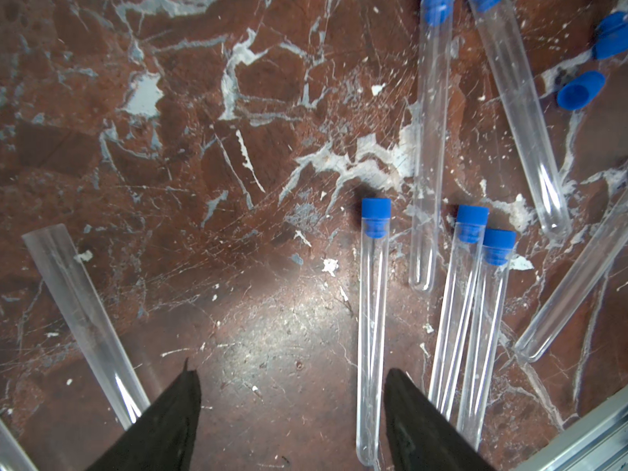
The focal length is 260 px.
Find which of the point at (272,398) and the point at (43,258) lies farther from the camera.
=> point at (272,398)
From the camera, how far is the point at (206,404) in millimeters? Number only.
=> 149
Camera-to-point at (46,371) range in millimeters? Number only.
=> 123
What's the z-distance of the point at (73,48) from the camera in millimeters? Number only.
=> 107
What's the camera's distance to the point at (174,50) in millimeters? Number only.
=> 118
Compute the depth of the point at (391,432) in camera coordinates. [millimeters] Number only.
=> 90
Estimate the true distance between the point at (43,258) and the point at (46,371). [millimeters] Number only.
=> 56
